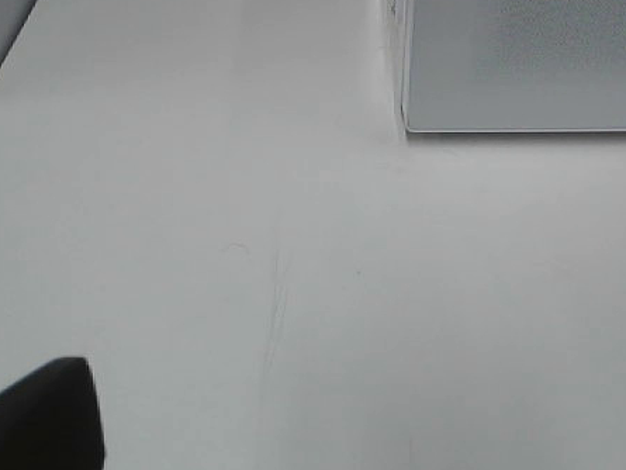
Query: The microwave located at (542, 27) is to the right of the end effector, true?
Result: Yes
Query: Moving forward 18 cm along where it's aimed, does the hand stay short of the microwave located at (542, 27)?
Result: Yes
